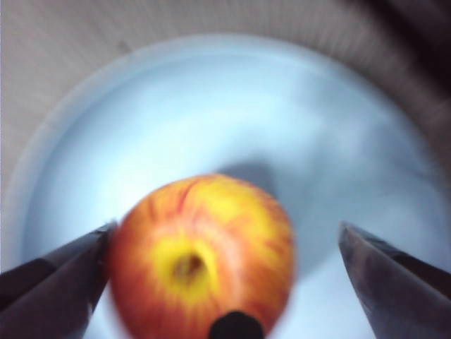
axial distance tip to the blue plate seen at (282, 112)	47 mm
tool tip to the apple seen at (201, 258)	27 mm
left or right the blue plate seen at (282, 112)	right
the blue plate seen at (282, 112) above/below tool axis (wrist cam)	up by 42 mm
